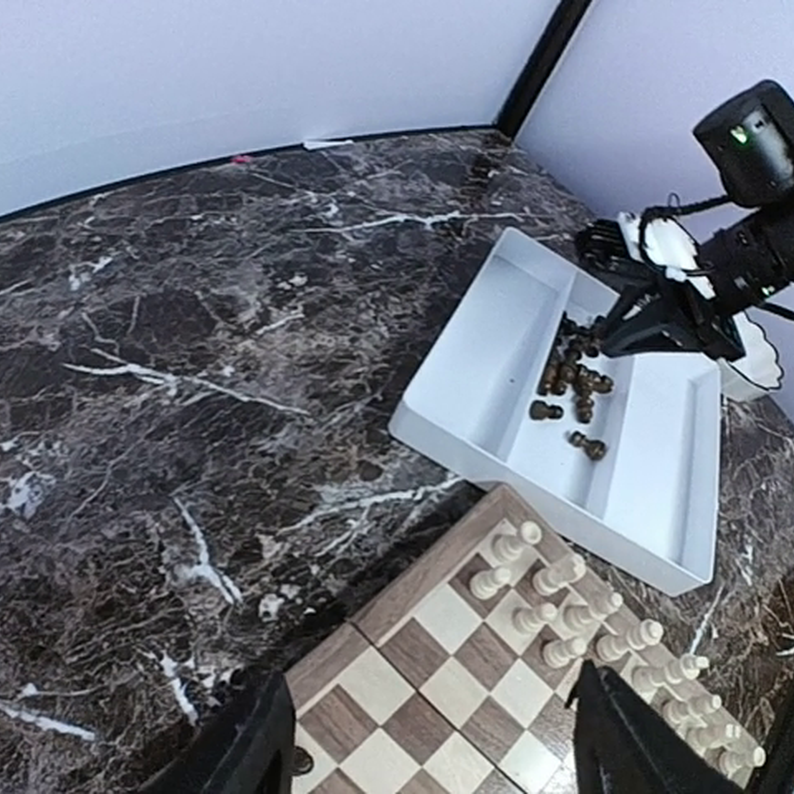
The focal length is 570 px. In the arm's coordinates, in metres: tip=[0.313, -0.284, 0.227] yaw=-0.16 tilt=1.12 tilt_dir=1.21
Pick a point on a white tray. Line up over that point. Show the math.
White tray: at (639, 508)
Spot straight below the gripper: (280, 745)
Error right in the picture ≈ 0.263 m
Error up in the picture ≈ 0.179 m
Picture right, in the arm's axes = (cos(yaw), sin(yaw)) = (cos(-0.16), sin(-0.16)) = (0.987, -0.159)
Picture up, in the arm's axes = (-sin(yaw), cos(yaw)) = (0.159, 0.987)
Move = error right × picture right + error up × picture up = 0.263 × (0.987, -0.159) + 0.179 × (0.159, 0.987) = (0.288, 0.135) m
Goal = tip + move = (0.313, -0.284) + (0.288, 0.135) = (0.601, -0.149) m
Length of the move = √(0.288² + 0.135²) = 0.318 m
Lined up already (within 0.02 m)? 0.318 ≥ 0.02, so no
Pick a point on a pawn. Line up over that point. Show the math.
Pawn: at (558, 652)
Spot straight below the gripper: (280, 745)
Error right in the picture ≈ 0.147 m
Error up in the picture ≈ 0.054 m
Picture right, in the arm's axes = (cos(yaw), sin(yaw)) = (cos(-0.16), sin(-0.16)) = (0.987, -0.159)
Picture up, in the arm's axes = (-sin(yaw), cos(yaw)) = (0.159, 0.987)
Move = error right × picture right + error up × picture up = 0.147 × (0.987, -0.159) + 0.054 × (0.159, 0.987) = (0.154, 0.030) m
Goal = tip + move = (0.313, -0.284) + (0.154, 0.030) = (0.467, -0.254) m
Length of the move = √(0.154² + 0.030²) = 0.157 m
Lined up already (within 0.02 m)? 0.157 ≥ 0.02, so no
